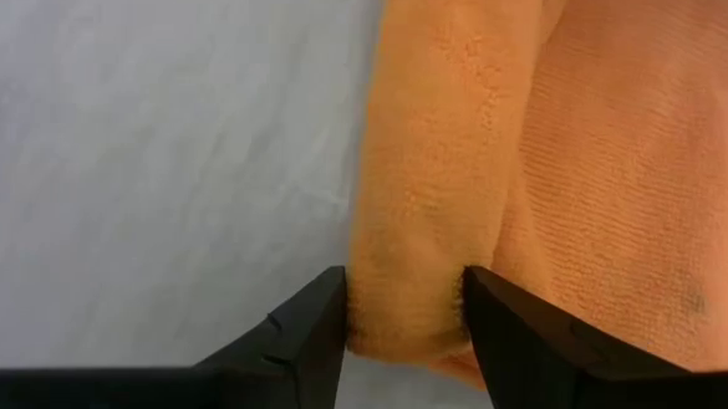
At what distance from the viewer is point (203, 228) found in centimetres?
12.1

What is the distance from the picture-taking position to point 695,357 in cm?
11.5

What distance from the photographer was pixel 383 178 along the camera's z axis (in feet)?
0.343

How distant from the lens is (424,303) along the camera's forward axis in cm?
10.1

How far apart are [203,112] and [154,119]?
15 millimetres

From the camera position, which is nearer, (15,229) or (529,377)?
(529,377)

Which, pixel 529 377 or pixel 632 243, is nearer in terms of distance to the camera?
pixel 529 377

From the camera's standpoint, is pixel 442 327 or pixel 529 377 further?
pixel 442 327

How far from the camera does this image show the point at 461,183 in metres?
0.106

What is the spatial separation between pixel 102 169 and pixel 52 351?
0.053m

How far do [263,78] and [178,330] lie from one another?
0.081 metres

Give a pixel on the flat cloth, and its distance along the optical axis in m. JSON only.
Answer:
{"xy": [642, 170], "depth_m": 0.127}

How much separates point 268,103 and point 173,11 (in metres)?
0.043

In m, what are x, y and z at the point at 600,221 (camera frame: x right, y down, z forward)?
(0.072, 0.005, 0.121)

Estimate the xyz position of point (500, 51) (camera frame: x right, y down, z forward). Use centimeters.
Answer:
(3.8, -4.3, 11.3)

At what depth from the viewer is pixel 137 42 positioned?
0.128 m

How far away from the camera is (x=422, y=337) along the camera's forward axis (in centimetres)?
10.0

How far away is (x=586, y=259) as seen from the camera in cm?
11.8
